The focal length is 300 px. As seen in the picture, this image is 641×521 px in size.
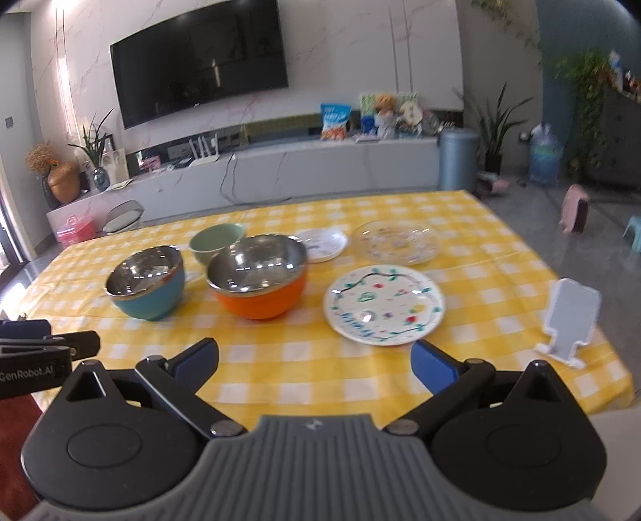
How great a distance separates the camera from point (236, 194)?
180.2cm

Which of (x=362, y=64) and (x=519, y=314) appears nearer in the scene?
(x=519, y=314)

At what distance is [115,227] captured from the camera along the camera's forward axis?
1389mm

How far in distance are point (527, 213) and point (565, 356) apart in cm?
155.3

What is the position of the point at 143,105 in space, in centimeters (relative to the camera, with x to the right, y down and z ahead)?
(-117.7, -112.2, 156.9)

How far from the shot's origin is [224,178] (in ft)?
5.710

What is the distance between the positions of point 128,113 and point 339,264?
2063 mm

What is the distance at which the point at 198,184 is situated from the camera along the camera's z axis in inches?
69.07

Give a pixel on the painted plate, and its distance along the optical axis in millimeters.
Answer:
[383, 305], 358 millimeters

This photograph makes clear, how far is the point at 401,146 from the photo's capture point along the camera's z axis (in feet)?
5.382

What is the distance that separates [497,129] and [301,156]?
51.58 inches

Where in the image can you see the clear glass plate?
(397,241)

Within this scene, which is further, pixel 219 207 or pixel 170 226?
pixel 219 207

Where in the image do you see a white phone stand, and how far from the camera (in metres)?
(569, 323), 0.245 metres

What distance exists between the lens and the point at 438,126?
170.9 cm

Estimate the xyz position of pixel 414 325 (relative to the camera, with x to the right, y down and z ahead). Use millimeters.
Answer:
(111, 62, 321)

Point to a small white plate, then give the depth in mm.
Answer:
(323, 245), 497 mm

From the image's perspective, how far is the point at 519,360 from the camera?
0.261 m

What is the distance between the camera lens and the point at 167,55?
4.567ft

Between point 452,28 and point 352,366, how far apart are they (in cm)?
220.6
